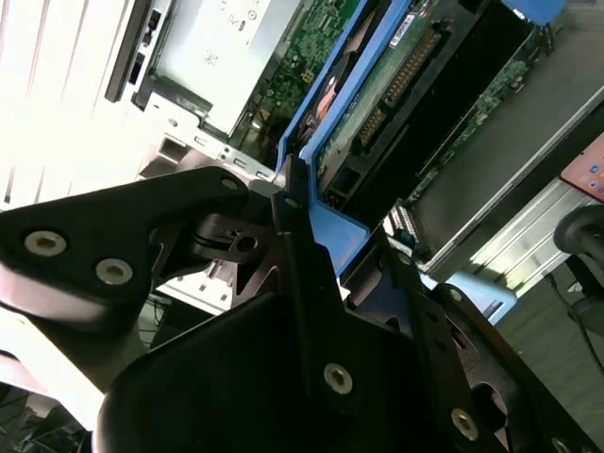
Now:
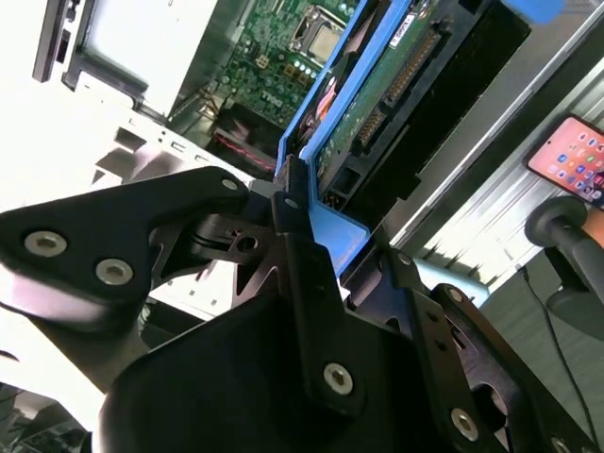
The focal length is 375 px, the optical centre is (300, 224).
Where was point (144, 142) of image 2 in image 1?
[187, 152]
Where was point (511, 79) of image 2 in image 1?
[557, 98]
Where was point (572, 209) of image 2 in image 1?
[600, 218]
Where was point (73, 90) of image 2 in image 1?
[142, 109]
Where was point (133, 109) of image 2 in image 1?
[198, 127]
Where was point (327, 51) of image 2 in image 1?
hidden
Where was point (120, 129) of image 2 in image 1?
[166, 140]
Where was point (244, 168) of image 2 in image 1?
hidden
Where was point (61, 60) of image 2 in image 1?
[133, 82]
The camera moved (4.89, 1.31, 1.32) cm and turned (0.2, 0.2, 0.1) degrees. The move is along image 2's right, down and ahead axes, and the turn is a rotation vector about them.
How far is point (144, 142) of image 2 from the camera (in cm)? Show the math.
Same point in image 1: (187, 152)
Lens distortion: small
With the camera's turn undone = (187, 152) rotated by (-0.2, -0.2, -0.1) degrees = (186, 153)
Parallax in x = 186 - 144 = 42 px
Pixels from centre = 186 - 300 = -114 px
Depth = (focal length * move right - pixels from centre * move ahead) / parallax = (375 * 4.89 - (-114) * 1.32) / 42 = (1833.75 - (-150.48)) / 42 = 1984.23 / 42 = 47.2 cm
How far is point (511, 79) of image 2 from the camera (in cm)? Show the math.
Same point in image 1: (557, 98)
Lens distortion: small
With the camera's turn undone = (557, 98) rotated by (-0.2, -0.2, -0.1) degrees = (555, 99)
Parallax in x = 555 - 511 = 44 px
Pixels from centre = 555 - 300 = 255 px
Depth = (focal length * move right - pixels from centre * move ahead) / parallax = (375 * 4.89 - 255 * 1.32) / 44 = (1833.75 - 336.6) / 44 = 1497.15 / 44 = 34.0 cm
